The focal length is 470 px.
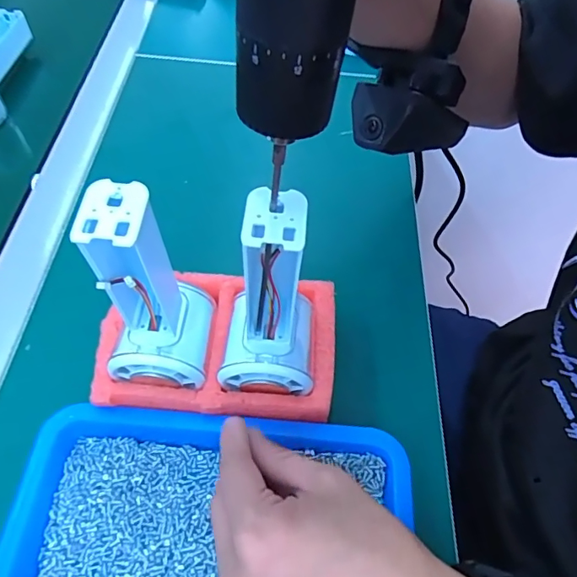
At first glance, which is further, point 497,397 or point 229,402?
point 497,397

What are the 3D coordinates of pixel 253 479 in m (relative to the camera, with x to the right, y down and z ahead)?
(-0.015, 0.081, 0.201)

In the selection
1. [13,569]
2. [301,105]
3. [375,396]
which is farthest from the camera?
[375,396]

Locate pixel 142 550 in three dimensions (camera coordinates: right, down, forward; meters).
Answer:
(-0.081, 0.146, 0.265)

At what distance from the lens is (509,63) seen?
28.4cm

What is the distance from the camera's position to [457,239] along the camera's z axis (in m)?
0.786

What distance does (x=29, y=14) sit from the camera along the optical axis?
6.007 ft

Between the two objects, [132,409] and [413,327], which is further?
[413,327]

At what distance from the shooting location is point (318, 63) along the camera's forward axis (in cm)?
13.7

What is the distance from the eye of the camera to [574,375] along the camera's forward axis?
0.917ft

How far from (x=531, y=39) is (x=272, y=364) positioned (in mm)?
245

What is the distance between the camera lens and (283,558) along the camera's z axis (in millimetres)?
170

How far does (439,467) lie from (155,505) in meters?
0.177

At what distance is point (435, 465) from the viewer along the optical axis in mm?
306

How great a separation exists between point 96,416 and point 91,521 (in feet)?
0.190

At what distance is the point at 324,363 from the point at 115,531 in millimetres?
152

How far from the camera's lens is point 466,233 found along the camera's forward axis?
30.30 inches

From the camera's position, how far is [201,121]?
0.493 m

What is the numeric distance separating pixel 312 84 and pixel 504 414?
324 millimetres

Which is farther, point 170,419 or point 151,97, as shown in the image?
point 151,97

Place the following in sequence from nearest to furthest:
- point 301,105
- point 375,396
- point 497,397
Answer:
point 301,105 < point 375,396 < point 497,397

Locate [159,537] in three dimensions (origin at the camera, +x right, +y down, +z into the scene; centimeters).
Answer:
(-7.3, 14.1, 26.9)

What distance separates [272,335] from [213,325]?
4.8cm
